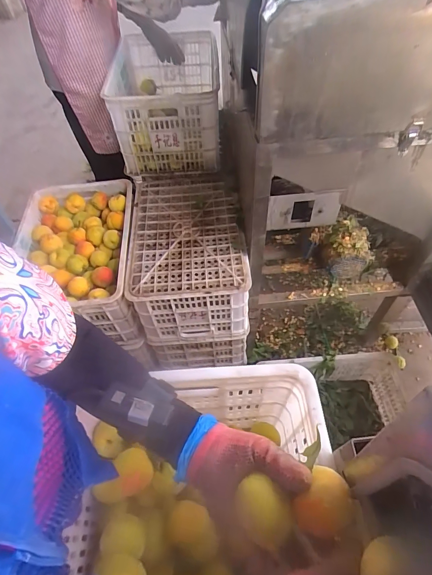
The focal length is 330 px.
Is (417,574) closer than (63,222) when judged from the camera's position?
Yes

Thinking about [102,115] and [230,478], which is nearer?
[230,478]

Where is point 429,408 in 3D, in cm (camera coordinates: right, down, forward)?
(10.8, 6.1, 16.5)

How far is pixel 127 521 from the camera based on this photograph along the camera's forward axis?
456 millimetres

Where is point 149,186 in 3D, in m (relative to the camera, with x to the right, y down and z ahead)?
(-0.232, -0.351, 1.142)

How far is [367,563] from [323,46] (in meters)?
0.698

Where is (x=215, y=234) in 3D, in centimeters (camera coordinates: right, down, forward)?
(-0.1, -16.0, 99.5)

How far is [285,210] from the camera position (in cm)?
85.8

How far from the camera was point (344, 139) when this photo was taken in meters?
0.684

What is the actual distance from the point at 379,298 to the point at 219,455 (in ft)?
4.956

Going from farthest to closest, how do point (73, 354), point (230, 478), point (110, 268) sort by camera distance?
point (110, 268) > point (73, 354) > point (230, 478)

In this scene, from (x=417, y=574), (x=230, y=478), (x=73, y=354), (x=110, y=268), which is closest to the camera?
(x=417, y=574)

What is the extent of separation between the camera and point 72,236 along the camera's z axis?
3.621 ft

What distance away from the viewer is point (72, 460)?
0.288m

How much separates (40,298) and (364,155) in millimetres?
742

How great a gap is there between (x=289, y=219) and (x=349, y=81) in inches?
12.99

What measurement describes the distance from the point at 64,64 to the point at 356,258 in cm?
111.4

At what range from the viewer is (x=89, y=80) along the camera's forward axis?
1062 millimetres

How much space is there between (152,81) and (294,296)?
1000 mm

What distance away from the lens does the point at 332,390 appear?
4.049 feet

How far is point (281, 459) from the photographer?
30.0cm

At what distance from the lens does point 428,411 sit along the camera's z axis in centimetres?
16.6

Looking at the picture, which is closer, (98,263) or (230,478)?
(230,478)
